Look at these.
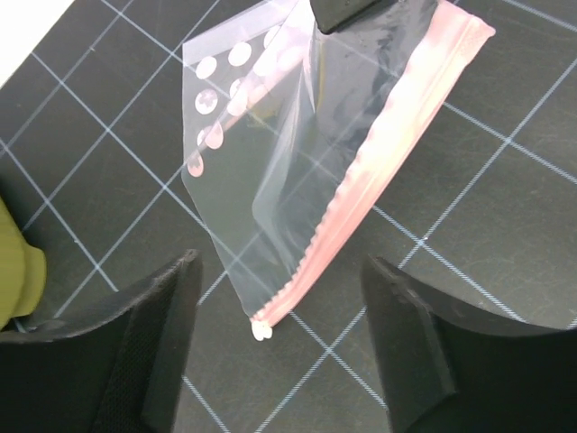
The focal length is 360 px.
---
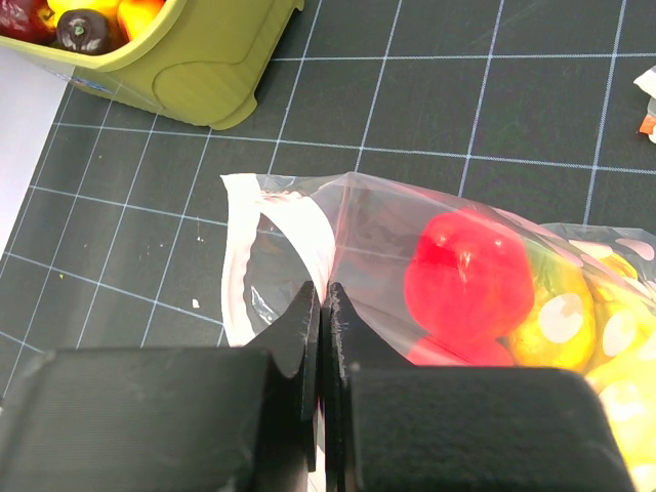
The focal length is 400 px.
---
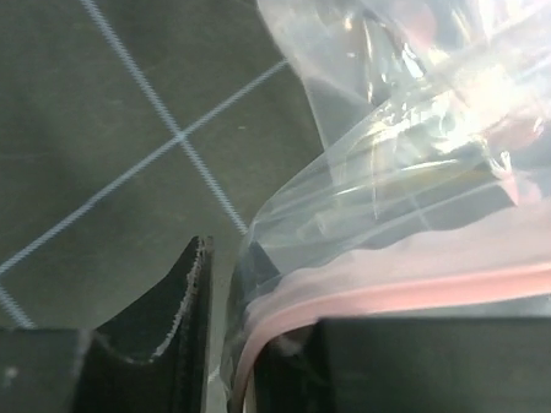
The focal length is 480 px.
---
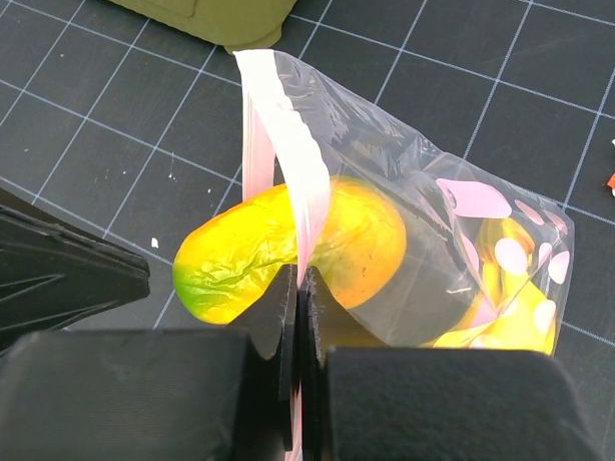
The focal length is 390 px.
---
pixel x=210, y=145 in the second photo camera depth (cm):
50.1
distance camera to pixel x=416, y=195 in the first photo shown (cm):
28.1
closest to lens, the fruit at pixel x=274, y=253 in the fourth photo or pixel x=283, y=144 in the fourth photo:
pixel x=283, y=144 in the fourth photo
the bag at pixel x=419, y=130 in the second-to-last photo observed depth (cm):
29.1
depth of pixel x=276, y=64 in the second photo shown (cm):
49.2
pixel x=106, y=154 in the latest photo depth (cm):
45.0
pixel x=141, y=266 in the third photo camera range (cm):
23.0
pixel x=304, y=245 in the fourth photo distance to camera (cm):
11.8
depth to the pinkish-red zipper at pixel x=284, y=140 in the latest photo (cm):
12.8
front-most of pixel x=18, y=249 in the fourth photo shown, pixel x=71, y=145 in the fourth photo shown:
pixel x=18, y=249 in the fourth photo shown
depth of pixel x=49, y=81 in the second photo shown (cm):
64.8
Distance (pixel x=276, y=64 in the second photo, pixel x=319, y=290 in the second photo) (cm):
44.0
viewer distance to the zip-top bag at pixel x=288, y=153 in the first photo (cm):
31.5
